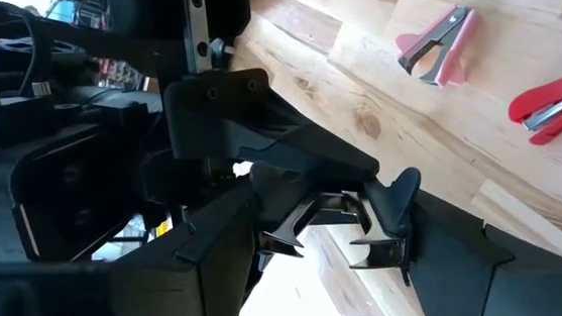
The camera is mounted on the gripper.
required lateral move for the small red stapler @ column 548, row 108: right
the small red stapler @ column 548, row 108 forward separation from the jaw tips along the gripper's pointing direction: 2.7 inches
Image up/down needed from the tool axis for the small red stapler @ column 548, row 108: up
